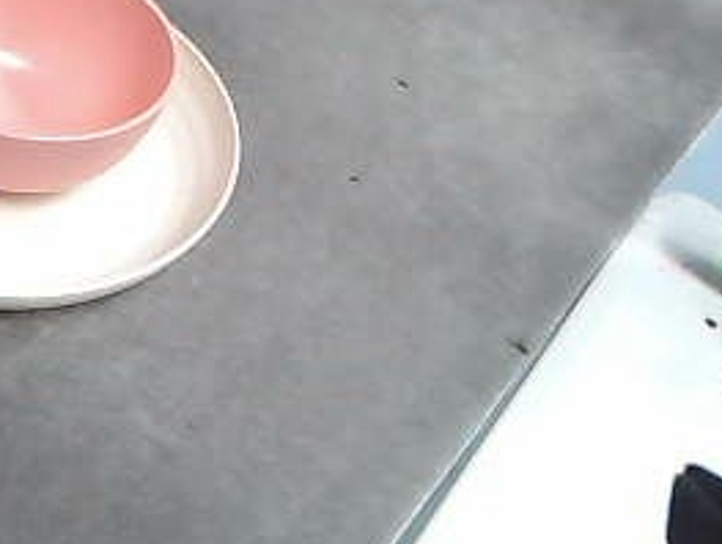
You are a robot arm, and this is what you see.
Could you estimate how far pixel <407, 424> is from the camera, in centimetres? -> 49.1 cm, roughly.
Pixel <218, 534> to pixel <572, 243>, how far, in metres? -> Just about 0.241 m.
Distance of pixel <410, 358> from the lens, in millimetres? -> 513 mm.
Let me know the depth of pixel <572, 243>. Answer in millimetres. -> Looks like 592 mm.
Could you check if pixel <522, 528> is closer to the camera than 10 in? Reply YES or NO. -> NO
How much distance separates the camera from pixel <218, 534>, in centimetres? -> Maybe 43.2 cm.
